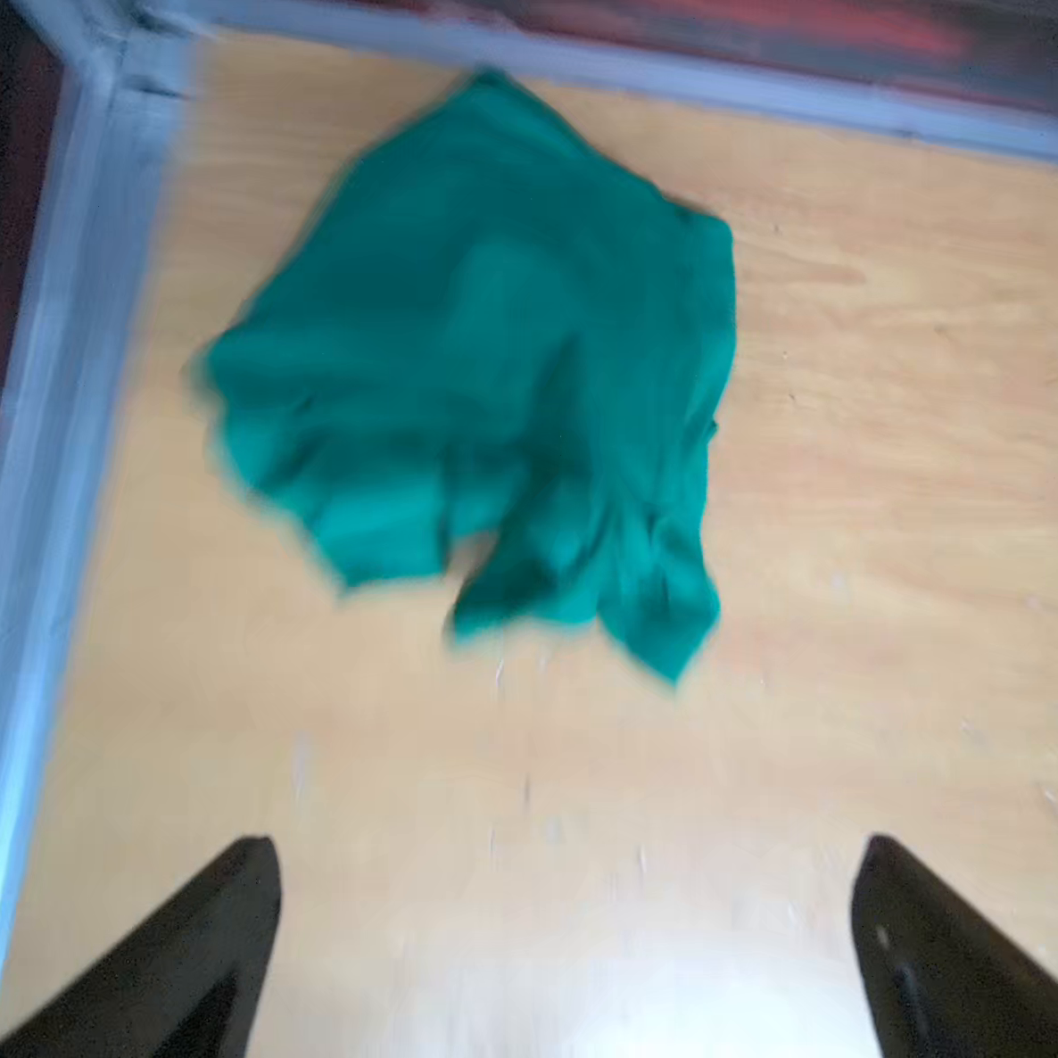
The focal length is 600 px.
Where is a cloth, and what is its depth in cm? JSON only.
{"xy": [492, 376], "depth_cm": 25.0}
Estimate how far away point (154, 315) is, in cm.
26.2
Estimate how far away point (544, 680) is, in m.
0.251
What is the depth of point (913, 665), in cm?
26.1
